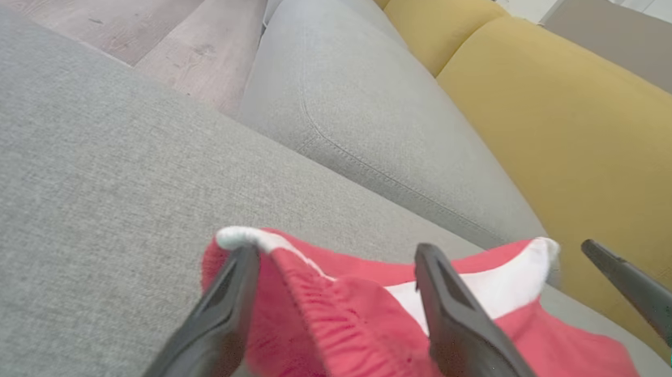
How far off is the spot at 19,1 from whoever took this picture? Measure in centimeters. 93.9 cm, roughly.
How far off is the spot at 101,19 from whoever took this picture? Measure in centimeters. 110.2 cm, roughly.
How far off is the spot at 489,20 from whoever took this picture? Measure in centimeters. 151.6 cm, roughly.
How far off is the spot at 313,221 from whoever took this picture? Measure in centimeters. 23.6 cm, roughly.
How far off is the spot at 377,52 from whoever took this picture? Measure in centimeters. 94.9 cm, roughly.
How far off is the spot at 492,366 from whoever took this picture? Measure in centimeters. 6.9 cm, roughly.
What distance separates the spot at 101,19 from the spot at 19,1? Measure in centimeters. Best guess: 19.5 cm.
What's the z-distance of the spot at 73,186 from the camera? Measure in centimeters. It's 15.6 cm away.
